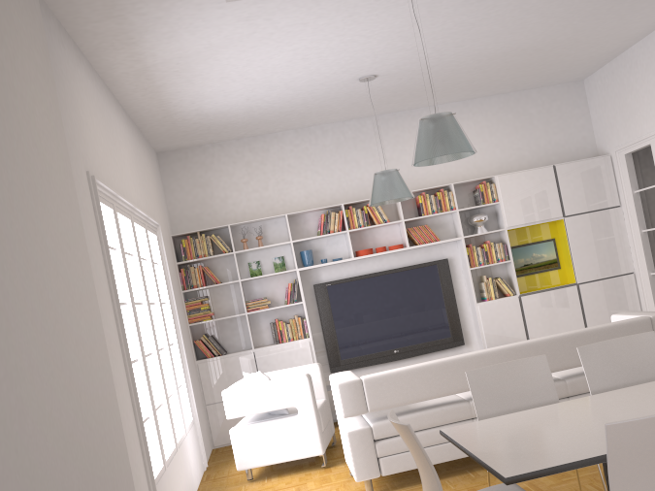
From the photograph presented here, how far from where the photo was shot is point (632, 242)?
10117 mm

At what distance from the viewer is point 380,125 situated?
1057cm

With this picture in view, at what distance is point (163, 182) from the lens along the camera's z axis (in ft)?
34.0

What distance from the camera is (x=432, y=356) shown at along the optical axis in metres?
10.4

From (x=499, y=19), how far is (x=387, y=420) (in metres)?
3.55

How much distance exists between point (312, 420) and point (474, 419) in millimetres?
1722

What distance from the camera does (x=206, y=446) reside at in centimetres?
919

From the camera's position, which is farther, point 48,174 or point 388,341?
point 388,341

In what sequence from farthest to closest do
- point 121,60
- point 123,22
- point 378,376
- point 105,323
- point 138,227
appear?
point 138,227
point 121,60
point 378,376
point 123,22
point 105,323

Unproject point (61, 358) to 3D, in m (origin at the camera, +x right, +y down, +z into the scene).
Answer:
(-0.94, 0.40, 3.10)

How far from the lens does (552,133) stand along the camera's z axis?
10.7 m

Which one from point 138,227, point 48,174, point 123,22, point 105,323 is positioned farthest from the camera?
point 138,227

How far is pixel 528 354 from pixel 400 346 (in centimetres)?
405

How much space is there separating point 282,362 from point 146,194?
2.69m

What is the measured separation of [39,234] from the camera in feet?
10.4

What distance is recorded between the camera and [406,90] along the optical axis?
31.1 ft

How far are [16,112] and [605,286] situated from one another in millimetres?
8414

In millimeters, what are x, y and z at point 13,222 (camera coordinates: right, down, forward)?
(-1008, -72, 2849)

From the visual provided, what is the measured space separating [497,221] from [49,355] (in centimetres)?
815

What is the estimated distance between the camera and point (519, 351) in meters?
6.26

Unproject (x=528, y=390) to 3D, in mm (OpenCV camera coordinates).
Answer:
(1119, 808, 4708)

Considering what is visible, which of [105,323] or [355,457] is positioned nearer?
[105,323]

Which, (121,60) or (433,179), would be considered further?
(433,179)
